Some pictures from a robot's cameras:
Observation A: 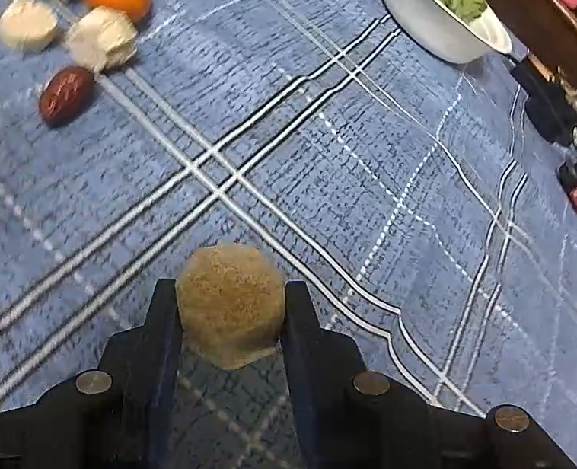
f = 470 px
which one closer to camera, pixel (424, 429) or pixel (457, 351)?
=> pixel (424, 429)
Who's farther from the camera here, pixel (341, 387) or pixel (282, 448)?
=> pixel (282, 448)
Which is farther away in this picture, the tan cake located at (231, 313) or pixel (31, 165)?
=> pixel (31, 165)
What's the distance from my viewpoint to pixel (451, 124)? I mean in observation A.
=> about 33 cm
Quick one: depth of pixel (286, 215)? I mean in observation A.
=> about 21 cm
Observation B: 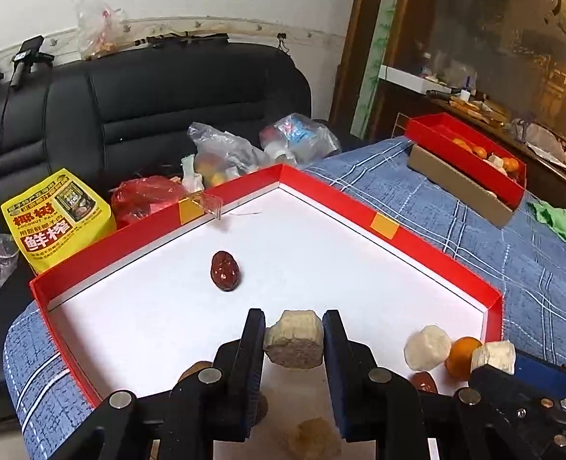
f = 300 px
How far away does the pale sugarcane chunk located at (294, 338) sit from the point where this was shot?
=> about 10 cm
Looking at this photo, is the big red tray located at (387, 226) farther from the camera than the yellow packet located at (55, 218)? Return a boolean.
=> false
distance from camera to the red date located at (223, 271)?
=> about 19 cm
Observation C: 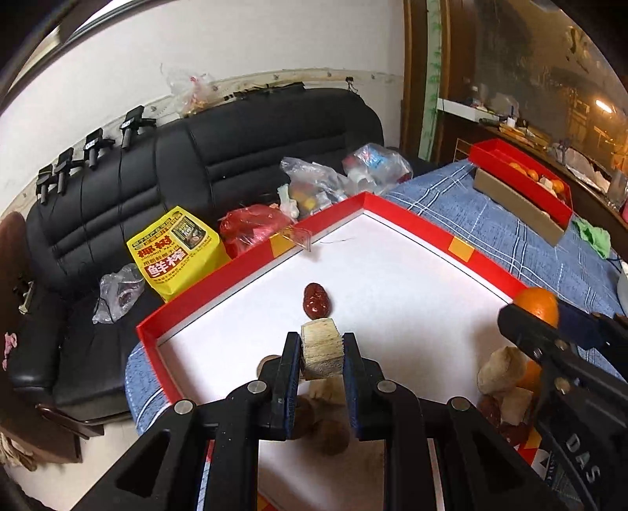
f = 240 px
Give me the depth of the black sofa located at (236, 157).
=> about 82 cm
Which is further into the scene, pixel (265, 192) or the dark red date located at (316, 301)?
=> pixel (265, 192)
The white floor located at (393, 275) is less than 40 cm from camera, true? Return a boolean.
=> true
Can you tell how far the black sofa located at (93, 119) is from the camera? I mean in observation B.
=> about 74 cm
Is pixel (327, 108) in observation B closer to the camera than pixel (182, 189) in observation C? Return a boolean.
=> false
